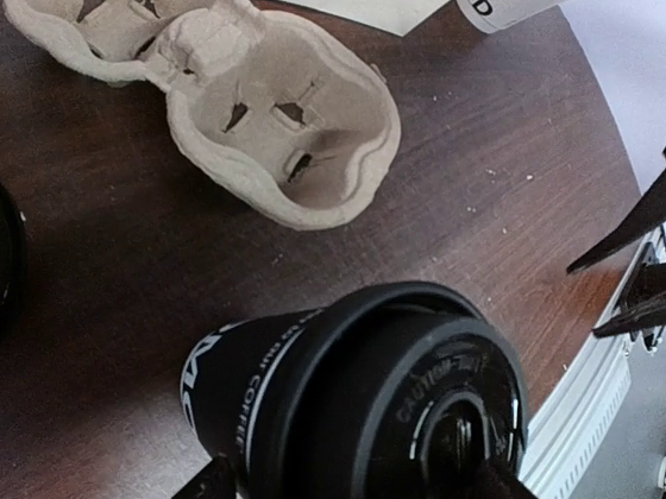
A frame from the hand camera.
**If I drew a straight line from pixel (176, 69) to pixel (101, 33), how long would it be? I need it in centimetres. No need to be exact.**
Roughly 7 cm

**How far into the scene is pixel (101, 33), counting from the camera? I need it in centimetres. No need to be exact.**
Roughly 17 cm

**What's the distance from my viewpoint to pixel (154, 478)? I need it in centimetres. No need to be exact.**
Roughly 15 cm

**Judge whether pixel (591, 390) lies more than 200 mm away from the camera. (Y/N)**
Y

